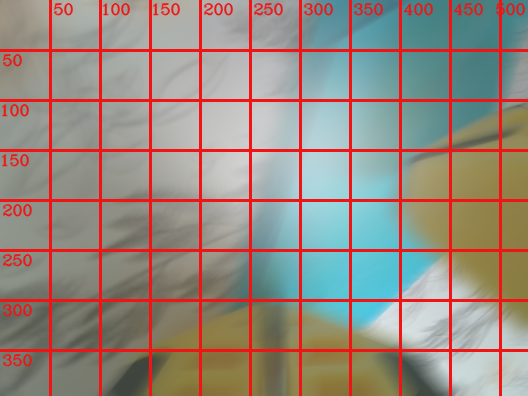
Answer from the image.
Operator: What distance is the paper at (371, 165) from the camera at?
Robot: 3.9 in.
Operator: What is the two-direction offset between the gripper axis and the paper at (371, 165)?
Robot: 1.2 in right / 1.5 in up.
